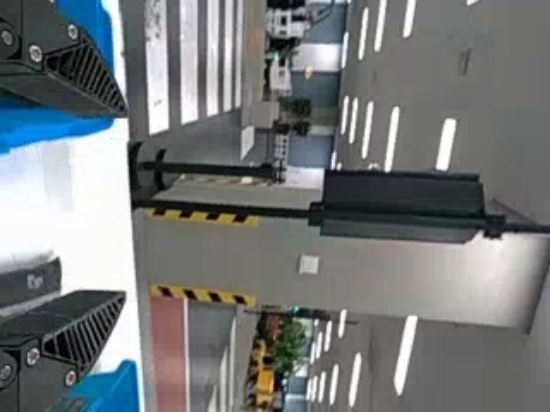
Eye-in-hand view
Operator: How much distance separates the camera from the surface at x=499, y=284, in meters? Roughly is fine. Leave out the unit.
Robot: 2.5
Operator: Estimate depth: the surface at x=538, y=266. [meters] Roughly is fine. Leave out the unit.
Robot: 2.5
Operator: Estimate, in the real 3D scene, the distance from the surface at x=66, y=254 to the surface at x=284, y=388. [meters] Roughly is fine. Leave out the unit.
Robot: 10.5
Operator: i need the depth for the surface at x=148, y=90
[meters] Roughly is fine. Leave out the unit.
Robot: 2.5
Operator: What distance is the surface at x=284, y=388 from the camera at, in meters? Roughly is fine. Leave out the unit.
Robot: 9.8
Operator: Estimate how far from the lens the surface at x=66, y=254 is. [meters] Roughly is fine. Leave out the unit.
Robot: 0.5
Operator: Which is farther out, the surface at x=408, y=78 or the surface at x=85, y=285?
Robot: surface at x=408, y=78
